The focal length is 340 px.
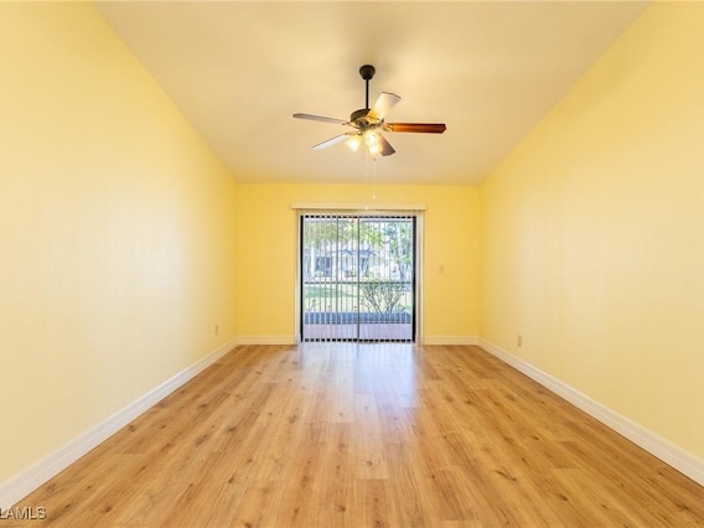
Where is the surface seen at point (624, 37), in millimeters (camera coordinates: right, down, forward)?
(1820, -1512, 2230)

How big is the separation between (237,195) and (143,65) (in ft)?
7.73

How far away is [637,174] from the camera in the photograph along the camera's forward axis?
2.15 m

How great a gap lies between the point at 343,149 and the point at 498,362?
3144 mm

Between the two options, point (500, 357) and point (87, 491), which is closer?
point (87, 491)

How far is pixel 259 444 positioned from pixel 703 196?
2.84m

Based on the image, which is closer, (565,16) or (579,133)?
(565,16)

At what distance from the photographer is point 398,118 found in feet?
10.8

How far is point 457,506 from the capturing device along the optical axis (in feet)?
5.06

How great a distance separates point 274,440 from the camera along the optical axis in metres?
2.15

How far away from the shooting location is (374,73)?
2693 millimetres

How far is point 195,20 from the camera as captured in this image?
227cm

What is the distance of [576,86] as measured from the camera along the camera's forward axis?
272 cm

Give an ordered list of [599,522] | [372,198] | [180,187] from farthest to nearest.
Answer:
[372,198] > [180,187] > [599,522]

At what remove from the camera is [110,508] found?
1550 millimetres

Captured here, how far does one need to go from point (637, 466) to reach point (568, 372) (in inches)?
40.4

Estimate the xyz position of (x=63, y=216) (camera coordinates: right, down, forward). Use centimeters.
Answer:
(-160, -27, 190)

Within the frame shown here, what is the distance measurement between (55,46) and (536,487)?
11.2 ft

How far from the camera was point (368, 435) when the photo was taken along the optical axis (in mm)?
2212

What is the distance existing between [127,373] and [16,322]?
0.95 meters

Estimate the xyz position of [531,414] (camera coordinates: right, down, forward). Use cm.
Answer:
(135, 114, 253)

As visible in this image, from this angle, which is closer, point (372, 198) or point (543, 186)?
point (543, 186)

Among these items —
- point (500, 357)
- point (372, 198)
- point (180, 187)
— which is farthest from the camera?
point (372, 198)
